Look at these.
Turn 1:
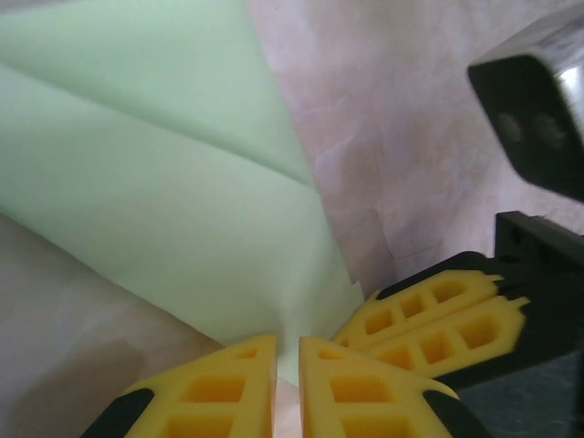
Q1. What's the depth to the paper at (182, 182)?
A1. Approximately 3.3 inches

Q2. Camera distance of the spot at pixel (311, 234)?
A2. Approximately 4.4 inches

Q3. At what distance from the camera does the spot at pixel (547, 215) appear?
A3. Approximately 11.1 inches

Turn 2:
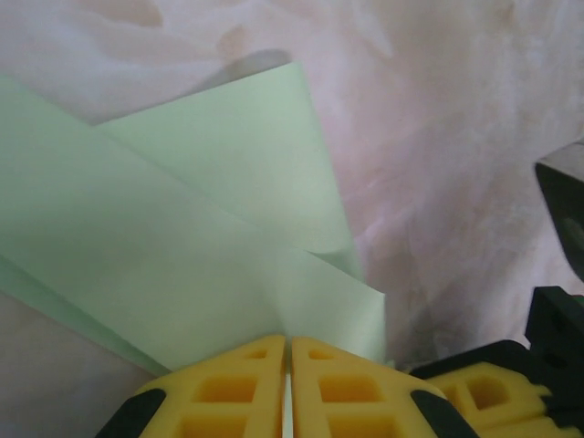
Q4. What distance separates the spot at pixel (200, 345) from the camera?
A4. Approximately 3.1 inches

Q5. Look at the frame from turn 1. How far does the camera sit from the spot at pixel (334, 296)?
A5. Approximately 4.6 inches

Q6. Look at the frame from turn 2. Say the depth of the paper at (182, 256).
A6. Approximately 2.9 inches

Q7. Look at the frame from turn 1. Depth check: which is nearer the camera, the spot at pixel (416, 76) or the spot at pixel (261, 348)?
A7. The spot at pixel (261, 348)

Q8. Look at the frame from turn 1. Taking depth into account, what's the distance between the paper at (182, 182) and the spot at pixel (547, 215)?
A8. Approximately 12.0 inches

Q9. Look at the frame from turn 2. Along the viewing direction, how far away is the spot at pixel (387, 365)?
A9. Approximately 5.0 inches

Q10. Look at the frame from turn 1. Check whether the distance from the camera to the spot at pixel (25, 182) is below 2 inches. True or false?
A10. False

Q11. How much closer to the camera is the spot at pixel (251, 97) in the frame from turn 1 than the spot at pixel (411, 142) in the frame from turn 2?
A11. 0.9 inches

